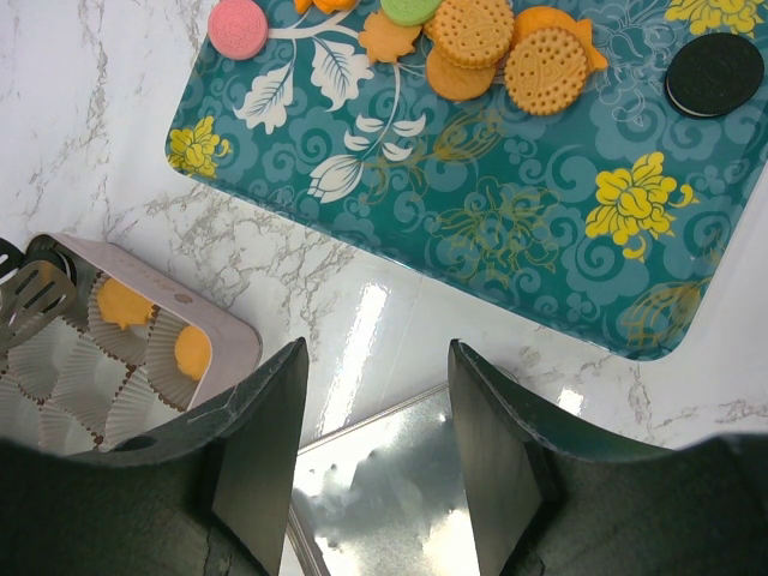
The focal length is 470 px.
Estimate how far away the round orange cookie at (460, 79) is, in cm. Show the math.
Physical span ≈ 4.0 cm
Edge pixels: (426, 70), (489, 87)
Apparent span = √((489 − 426)² + (87 − 70)²) = 65 px
Distance from the camera = focal length × physical span ÷ apparent span = 470 × 4.0 ÷ 65 = 28.9 cm
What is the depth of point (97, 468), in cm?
4.2
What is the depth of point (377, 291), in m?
0.321
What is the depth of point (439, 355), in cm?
30.7
